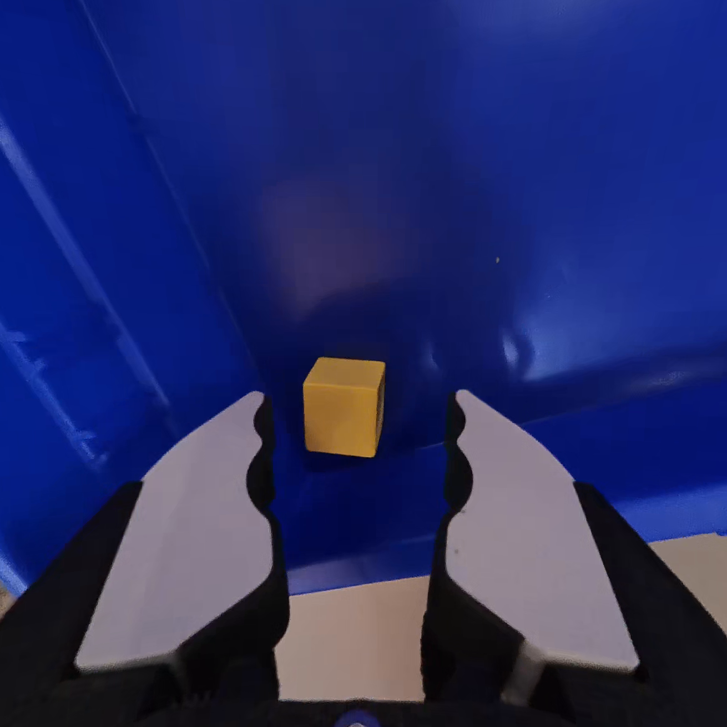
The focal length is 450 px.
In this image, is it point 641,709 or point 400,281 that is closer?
point 641,709

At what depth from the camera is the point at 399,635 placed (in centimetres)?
20.9

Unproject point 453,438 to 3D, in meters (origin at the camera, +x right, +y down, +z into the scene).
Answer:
(0.024, 0.022, 0.122)

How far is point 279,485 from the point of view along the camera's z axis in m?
0.167

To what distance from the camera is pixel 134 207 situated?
0.137m

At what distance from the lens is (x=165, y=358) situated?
0.424 feet

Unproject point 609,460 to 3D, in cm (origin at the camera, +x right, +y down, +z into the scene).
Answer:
(7.3, 3.1, 13.1)

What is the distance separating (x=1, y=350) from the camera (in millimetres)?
89

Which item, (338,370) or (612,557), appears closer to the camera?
(612,557)

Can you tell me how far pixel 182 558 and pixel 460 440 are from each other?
0.063 metres

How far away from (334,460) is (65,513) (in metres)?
0.104

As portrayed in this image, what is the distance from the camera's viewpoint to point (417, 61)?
13.3 centimetres

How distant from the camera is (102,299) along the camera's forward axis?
0.379 feet

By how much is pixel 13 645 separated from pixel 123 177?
0.121 metres

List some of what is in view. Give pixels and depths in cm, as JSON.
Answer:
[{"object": "yellow cube", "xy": [342, 406], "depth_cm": 14.2}]

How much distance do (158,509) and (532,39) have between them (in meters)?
0.144

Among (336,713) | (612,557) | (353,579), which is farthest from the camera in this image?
(353,579)

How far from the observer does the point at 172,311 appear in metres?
0.138
